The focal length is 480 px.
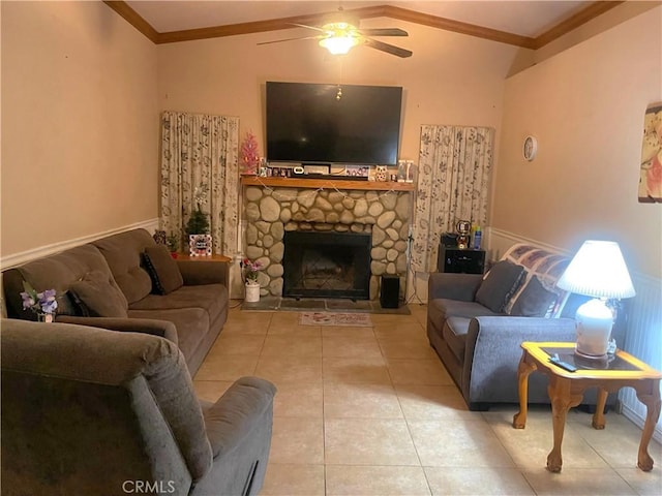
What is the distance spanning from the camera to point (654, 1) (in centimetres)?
351

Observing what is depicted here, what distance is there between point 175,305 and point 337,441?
169 cm

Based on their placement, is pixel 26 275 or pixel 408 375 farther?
pixel 408 375

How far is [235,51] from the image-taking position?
540cm

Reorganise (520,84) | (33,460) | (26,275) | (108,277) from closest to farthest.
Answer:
(33,460), (26,275), (108,277), (520,84)

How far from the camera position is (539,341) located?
115 inches

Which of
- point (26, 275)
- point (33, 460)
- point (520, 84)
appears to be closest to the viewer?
point (33, 460)

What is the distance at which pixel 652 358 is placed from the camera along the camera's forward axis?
2902 millimetres

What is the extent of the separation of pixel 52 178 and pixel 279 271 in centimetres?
286

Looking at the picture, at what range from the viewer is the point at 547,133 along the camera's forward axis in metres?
4.42

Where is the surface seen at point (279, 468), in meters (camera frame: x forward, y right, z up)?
(2.42, -0.26, -1.12)

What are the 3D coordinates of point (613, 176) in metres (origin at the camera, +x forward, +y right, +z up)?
(3.37, 2.00, 0.51)

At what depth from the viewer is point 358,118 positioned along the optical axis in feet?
17.7

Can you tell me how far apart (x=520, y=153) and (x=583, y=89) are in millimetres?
1242

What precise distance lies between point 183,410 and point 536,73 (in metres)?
4.72

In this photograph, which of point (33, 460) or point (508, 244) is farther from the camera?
point (508, 244)

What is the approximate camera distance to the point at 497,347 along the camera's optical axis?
300 cm

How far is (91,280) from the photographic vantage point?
2893 mm

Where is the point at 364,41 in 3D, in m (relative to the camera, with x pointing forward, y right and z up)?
(3.78, 0.27, 1.64)

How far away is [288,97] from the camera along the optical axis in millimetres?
5336

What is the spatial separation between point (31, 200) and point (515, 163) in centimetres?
449

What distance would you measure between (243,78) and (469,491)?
4.73 metres

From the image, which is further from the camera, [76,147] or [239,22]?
[239,22]
